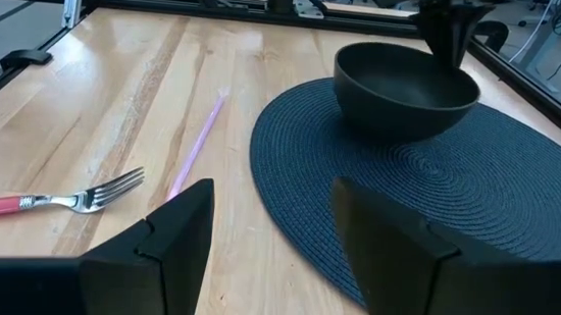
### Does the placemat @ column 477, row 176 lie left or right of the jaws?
right

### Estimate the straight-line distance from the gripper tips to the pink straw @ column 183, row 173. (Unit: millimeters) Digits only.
216

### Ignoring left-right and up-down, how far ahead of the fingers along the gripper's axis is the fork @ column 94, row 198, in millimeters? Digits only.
146

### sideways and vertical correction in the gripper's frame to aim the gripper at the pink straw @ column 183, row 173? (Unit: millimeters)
left 64, then down 92

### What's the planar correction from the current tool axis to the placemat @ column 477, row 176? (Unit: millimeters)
right 239, then down 108

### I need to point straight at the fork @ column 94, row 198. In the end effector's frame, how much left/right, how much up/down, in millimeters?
left 134, then down 95

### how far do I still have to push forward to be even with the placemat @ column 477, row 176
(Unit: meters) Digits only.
0.208

